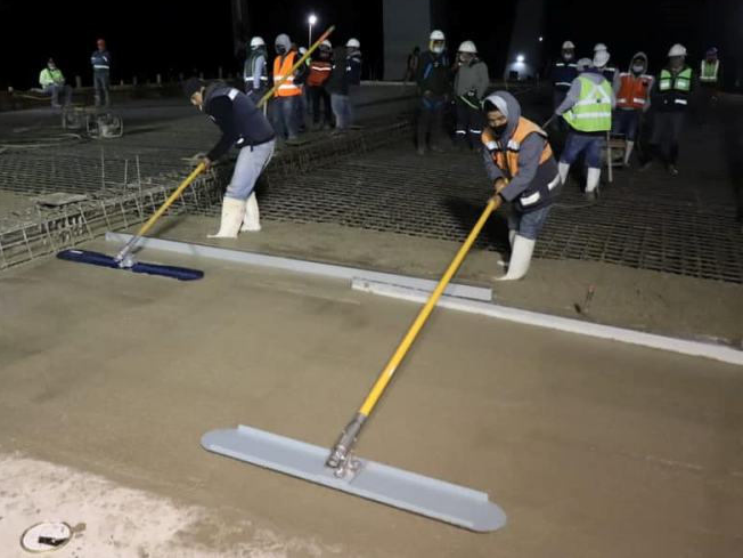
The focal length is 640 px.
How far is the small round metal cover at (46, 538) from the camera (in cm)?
210.7
